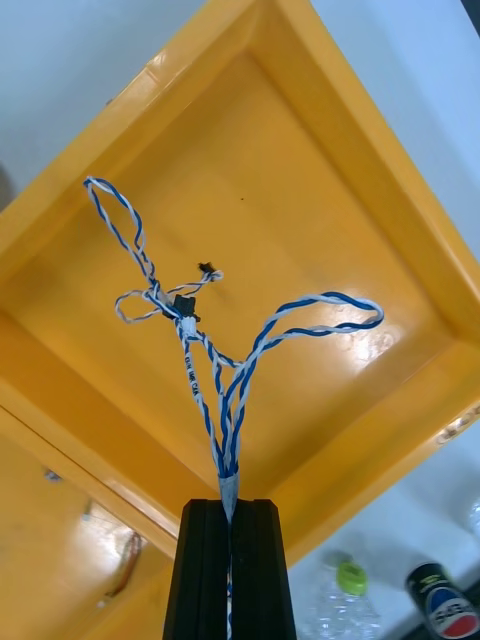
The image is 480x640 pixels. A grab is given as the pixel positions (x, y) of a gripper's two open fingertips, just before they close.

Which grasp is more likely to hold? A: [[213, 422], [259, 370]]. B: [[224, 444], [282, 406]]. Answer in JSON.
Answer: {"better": "A", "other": "misses"}

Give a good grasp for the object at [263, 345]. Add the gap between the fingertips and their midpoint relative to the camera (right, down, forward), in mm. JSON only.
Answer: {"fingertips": [[212, 359], [259, 415]], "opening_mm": 66, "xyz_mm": [4, 57, 327]}

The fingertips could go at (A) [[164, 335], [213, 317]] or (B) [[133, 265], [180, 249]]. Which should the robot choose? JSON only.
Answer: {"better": "A", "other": "slips"}

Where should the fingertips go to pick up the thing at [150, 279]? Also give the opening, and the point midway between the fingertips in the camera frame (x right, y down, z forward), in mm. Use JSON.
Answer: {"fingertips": [[168, 348], [217, 328]], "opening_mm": 43, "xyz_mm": [-31, 15, 324]}

